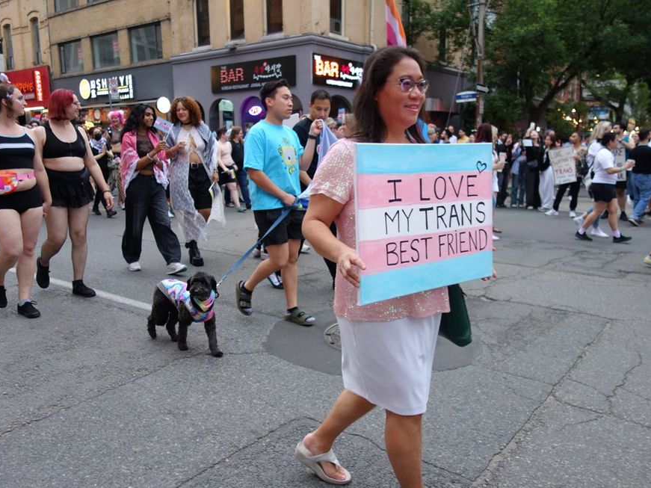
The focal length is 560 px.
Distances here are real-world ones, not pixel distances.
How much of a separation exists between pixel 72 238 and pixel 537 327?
4.25 meters

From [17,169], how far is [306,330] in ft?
8.62

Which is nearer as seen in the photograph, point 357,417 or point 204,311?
point 357,417

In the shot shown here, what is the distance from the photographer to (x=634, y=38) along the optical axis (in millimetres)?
21399

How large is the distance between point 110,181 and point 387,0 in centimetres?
921

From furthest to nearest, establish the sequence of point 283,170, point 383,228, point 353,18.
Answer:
1. point 353,18
2. point 283,170
3. point 383,228

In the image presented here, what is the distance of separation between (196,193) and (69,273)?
5.82 feet

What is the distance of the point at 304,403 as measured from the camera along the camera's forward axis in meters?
3.25

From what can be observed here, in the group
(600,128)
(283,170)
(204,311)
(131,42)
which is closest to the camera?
(204,311)

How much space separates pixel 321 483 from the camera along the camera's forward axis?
8.18 ft

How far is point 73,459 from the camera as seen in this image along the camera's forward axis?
265 centimetres

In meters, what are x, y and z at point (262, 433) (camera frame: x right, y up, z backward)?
(-0.32, -0.98, -2.91)

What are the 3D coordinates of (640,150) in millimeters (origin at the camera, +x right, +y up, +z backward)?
(6136, 1821, -10973)

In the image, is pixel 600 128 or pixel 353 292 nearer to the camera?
pixel 353 292

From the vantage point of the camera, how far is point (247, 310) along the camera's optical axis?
487cm

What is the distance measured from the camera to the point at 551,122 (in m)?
28.2

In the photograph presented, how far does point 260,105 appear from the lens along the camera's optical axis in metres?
20.5

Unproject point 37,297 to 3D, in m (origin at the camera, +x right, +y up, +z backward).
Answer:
(-2.78, -0.51, -5.43)

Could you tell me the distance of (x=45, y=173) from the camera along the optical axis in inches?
185

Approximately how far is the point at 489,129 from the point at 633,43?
58.2 feet

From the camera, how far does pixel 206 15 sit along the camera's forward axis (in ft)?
74.0

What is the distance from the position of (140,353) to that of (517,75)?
23369 mm

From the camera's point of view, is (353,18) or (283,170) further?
(353,18)
